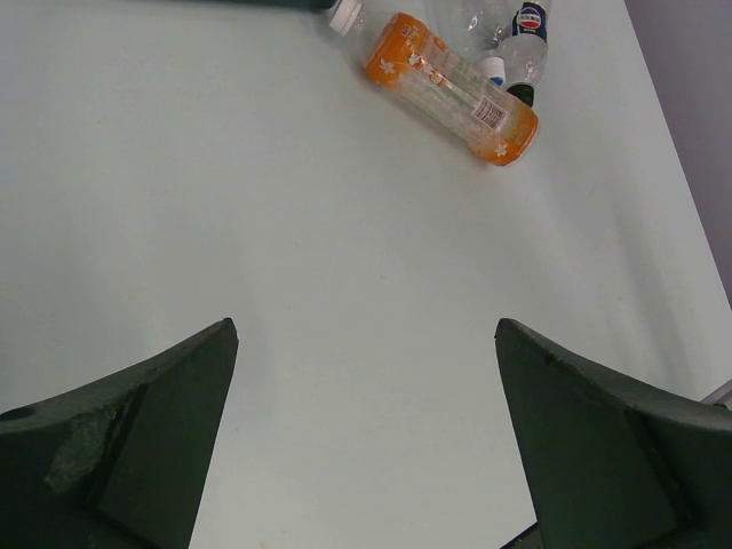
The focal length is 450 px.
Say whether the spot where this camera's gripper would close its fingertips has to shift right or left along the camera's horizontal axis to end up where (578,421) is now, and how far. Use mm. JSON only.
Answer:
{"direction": "right", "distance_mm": 45}

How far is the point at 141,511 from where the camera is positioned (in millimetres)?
89

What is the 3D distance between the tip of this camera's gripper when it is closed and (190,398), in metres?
0.058

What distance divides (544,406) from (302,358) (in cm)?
24.9

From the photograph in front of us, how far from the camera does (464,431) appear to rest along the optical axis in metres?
0.396

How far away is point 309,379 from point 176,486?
0.233m

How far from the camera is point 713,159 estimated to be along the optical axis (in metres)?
0.717

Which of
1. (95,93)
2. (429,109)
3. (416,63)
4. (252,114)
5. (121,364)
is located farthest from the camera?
(429,109)

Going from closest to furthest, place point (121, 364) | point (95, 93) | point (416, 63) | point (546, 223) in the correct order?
point (121, 364)
point (95, 93)
point (416, 63)
point (546, 223)

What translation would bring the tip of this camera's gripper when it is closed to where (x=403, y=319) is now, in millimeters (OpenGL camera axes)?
(31, -18, -238)

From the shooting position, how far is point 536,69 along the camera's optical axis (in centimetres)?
48.7

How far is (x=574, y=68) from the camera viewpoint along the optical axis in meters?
0.606

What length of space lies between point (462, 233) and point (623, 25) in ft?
1.767

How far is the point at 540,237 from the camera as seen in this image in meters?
0.498

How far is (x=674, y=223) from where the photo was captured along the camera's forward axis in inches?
25.60

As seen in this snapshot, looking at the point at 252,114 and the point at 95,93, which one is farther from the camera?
the point at 252,114

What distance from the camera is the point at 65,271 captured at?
0.275m

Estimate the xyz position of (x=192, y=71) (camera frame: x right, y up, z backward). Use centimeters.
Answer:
(-13.6, 15.9, -34.1)

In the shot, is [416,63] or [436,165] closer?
[416,63]

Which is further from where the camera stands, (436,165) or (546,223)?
(546,223)

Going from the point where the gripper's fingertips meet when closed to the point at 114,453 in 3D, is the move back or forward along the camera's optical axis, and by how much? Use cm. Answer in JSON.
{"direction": "back", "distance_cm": 6.9}

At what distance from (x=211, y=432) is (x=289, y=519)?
0.722 feet

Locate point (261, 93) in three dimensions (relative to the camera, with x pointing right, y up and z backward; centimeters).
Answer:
(-8.9, 15.2, -36.6)

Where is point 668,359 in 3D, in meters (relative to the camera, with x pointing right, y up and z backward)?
(0.387, -0.106, -0.573)

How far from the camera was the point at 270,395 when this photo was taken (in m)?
0.321

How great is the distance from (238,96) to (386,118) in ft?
0.458

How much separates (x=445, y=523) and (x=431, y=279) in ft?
0.678
